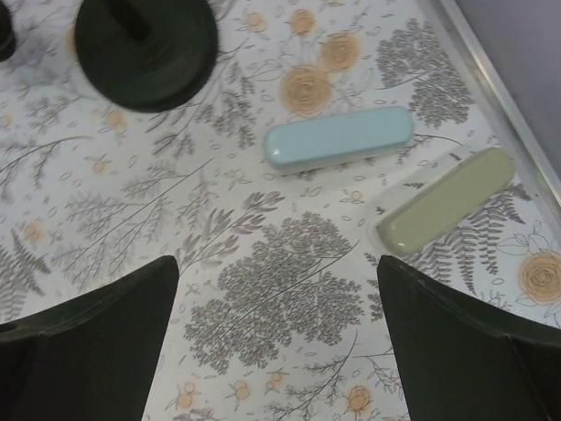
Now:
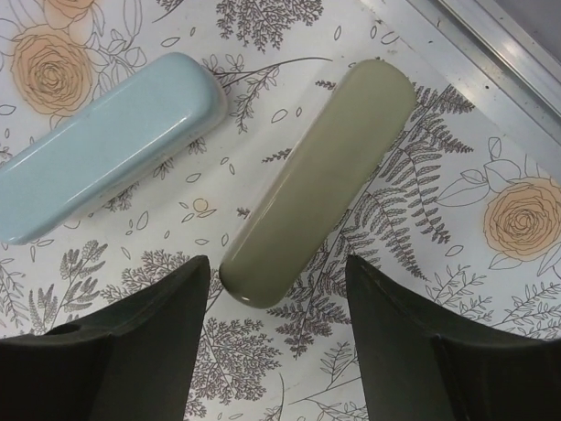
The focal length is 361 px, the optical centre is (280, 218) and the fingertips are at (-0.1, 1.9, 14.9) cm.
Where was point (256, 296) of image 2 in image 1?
[408, 244]
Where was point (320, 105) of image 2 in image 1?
[451, 166]
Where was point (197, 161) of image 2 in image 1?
[365, 169]
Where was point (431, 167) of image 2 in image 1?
[498, 224]
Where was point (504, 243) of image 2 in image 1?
[528, 288]
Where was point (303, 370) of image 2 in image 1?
[373, 332]
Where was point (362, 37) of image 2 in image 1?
[483, 141]
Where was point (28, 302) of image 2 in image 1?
[209, 216]
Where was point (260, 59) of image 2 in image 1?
[424, 129]
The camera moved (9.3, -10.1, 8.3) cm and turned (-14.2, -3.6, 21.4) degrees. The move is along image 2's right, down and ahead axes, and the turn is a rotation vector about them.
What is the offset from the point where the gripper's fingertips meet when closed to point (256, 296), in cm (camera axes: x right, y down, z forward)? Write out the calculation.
In image 1: (408, 244)
Lens distortion: small
Corrected for the turn = (408, 244) rotated by (14.2, 3.6, -21.4) degrees = (422, 99)
Disparity in y = 99 - 296 = -197 px
Pixels from centre = 99 - 218 = -119 px
Depth = (focal length * move down - pixels from centre * move ahead) / disparity = (361 * (-10.1) - (-119) * 8.3) / (-197) = (-3646.1 - (-987.7)) / (-197) = -2658.4 / (-197) = 13.5 cm
Right of the camera = (x - centre x) * depth / focal length = (256 - 280) * 13.5 / 361 = -0.9 cm
Down from the camera = (y - centre y) * depth / focal length = (296 - 218) * 13.5 / 361 = 2.9 cm
Offset = (right, down, depth) - fingertips = (-0.9, 2.9, 13.5) - (-0.1, 1.9, 14.9) = (-0.8, 1.0, -1.4) cm
Between the fingers? yes
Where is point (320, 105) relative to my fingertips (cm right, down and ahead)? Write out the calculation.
In image 1: (451, 166)
Lens distortion: small
Corrected for the turn = (451, 166) rotated by (14.2, 3.6, -21.4) degrees = (444, -6)
Disparity in x = 444 - 320 = 124 px
Pixels from centre = 444 - 280 = 164 px
Depth = (focal length * move right - pixels from centre * move ahead) / disparity = (361 * 9.3 - 164 * 8.3) / 124 = (3357.3 - 1361.2) / 124 = 1996.1 / 124 = 16.1 cm
Right of the camera = (x - centre x) * depth / focal length = (320 - 280) * 16.1 / 361 = 1.8 cm
Down from the camera = (y - centre y) * depth / focal length = (105 - 218) * 16.1 / 361 = -5.0 cm
Offset = (right, down, depth) - fingertips = (1.8, -5.0, 16.1) - (-0.1, 1.9, 14.9) = (1.9, -6.9, 1.2) cm
Between the fingers? no
